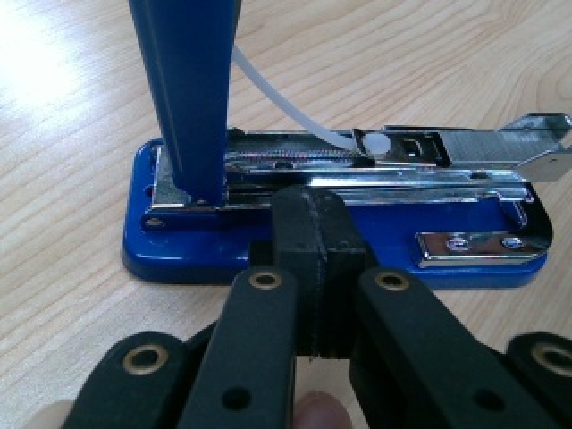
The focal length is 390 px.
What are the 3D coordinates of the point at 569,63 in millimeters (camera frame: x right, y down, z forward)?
(151, -81, 214)

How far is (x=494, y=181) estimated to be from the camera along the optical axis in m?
0.118

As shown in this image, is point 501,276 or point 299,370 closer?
point 299,370

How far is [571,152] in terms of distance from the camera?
11.2 cm

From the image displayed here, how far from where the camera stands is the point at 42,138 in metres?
0.135

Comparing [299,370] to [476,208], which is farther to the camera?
[476,208]

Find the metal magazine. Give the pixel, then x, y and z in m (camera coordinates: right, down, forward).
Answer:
(458, 149), at (0.050, -0.019, 0.116)

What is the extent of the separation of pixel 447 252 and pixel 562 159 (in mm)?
41

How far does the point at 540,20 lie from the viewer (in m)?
0.238

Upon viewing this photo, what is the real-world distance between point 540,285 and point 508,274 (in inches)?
0.76

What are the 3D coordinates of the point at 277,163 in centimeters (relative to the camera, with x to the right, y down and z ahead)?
(-0.2, -1.4, 10.8)

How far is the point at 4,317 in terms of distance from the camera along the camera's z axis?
0.099 metres

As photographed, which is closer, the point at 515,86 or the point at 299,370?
the point at 299,370

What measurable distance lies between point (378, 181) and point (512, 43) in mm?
167

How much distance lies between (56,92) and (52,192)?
0.167ft

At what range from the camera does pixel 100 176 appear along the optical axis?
130mm

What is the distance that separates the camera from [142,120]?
5.79 inches

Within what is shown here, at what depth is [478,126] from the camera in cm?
17.4

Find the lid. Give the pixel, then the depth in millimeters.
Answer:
(190, 88), 76 millimeters
